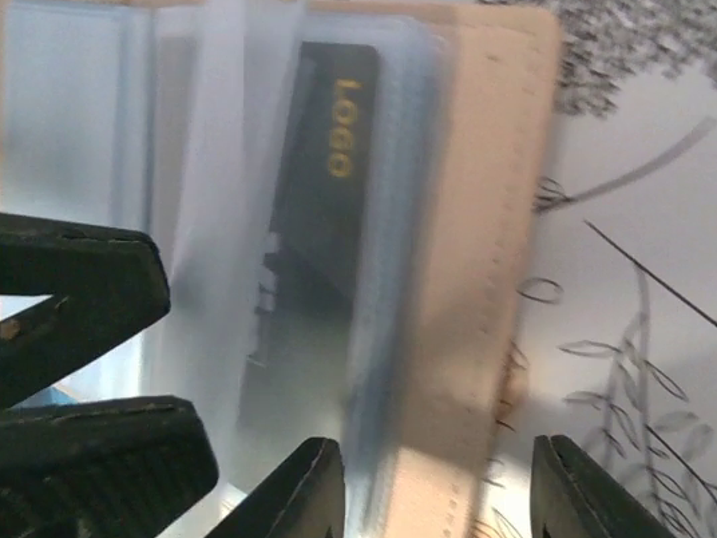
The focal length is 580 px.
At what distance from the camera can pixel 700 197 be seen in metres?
0.076

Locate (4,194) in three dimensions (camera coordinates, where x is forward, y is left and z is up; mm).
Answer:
(172, 97, 21)

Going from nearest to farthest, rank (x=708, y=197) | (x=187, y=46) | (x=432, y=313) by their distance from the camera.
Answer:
(x=708, y=197) → (x=432, y=313) → (x=187, y=46)

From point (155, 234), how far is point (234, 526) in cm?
7.8

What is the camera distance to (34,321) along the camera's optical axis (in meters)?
0.102

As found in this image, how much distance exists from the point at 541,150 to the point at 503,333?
0.101 feet

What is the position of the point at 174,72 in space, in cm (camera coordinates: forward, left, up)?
(12.0, 3.6, 3.9)

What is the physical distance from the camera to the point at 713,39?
0.073 metres

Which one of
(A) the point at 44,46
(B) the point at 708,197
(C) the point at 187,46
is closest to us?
(B) the point at 708,197

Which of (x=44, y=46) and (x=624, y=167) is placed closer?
(x=624, y=167)

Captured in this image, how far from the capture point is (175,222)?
0.121m

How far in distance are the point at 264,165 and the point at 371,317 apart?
0.033m

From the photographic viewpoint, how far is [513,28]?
0.088 m

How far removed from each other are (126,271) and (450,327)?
0.178 feet

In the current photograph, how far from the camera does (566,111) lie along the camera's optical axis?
0.281ft

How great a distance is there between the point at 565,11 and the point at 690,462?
0.071m

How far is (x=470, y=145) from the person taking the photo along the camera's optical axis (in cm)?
9.1

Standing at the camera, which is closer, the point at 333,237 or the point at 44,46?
the point at 333,237

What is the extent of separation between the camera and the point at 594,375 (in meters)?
0.088

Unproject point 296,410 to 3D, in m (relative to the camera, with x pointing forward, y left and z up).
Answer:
(0.110, 0.011, -0.026)

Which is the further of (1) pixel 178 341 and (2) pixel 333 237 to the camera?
(1) pixel 178 341

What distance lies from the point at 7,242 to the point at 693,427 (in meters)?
0.105

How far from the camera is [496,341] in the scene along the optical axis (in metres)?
0.095
